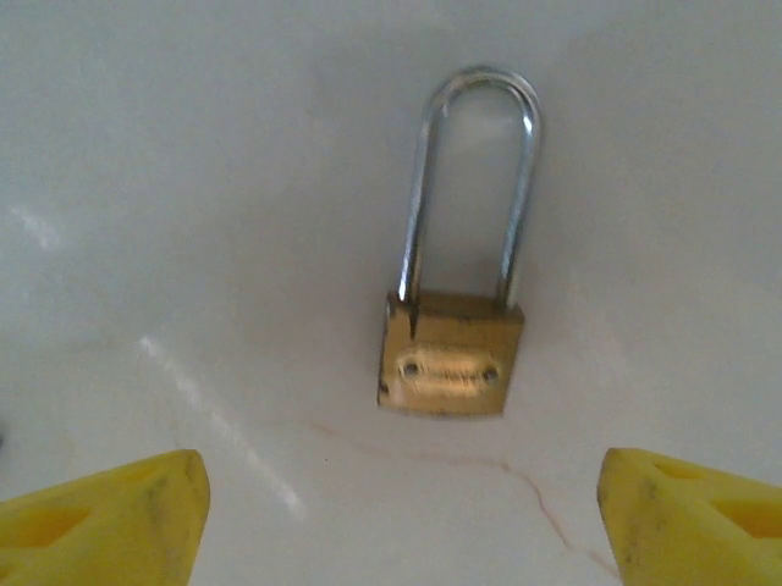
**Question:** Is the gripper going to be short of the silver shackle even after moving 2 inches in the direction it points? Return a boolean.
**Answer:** false

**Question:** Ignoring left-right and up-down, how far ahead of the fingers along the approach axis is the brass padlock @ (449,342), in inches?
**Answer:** 0.8 inches

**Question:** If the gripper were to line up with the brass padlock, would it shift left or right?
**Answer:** right

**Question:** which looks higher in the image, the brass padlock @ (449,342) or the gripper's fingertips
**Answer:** the brass padlock @ (449,342)

